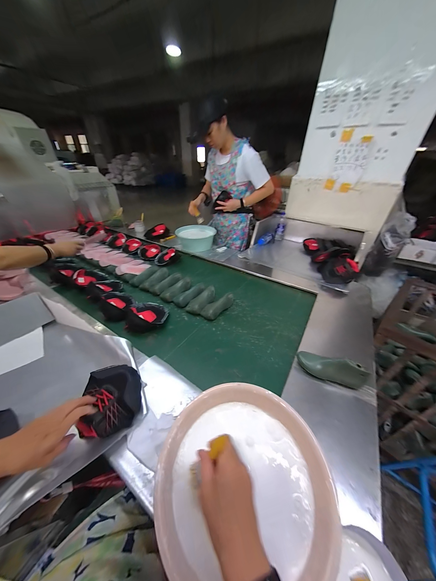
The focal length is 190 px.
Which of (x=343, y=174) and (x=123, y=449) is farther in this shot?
(x=343, y=174)

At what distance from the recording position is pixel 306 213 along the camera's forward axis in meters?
1.583

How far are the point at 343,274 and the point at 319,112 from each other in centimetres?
112.8

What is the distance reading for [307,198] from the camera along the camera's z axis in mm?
1507

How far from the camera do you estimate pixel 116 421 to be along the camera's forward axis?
462 mm

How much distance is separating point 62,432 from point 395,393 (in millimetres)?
1261

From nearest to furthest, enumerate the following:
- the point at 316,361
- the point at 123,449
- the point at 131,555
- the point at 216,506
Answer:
the point at 216,506
the point at 131,555
the point at 123,449
the point at 316,361

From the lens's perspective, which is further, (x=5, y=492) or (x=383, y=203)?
(x=383, y=203)

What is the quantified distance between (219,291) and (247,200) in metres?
0.710

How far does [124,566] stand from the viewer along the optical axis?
34.6 cm

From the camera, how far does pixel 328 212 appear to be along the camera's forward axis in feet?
4.938

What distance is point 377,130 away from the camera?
117.7cm

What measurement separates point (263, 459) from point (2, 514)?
50.3 centimetres

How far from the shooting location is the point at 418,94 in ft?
3.411

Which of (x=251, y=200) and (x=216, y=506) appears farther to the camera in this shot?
(x=251, y=200)

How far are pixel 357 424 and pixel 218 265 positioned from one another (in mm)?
1072

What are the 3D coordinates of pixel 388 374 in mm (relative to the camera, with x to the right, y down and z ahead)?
(710, 350, 784)

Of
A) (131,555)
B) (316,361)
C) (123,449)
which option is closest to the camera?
(131,555)

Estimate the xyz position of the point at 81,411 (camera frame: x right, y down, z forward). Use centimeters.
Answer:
(-29.6, 26.3, 40.7)

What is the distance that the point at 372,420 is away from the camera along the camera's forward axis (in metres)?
0.515

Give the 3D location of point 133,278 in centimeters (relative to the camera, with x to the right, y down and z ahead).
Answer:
(-49.3, -6.9, 109.3)

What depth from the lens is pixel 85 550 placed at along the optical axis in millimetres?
341

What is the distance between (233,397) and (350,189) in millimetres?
1620
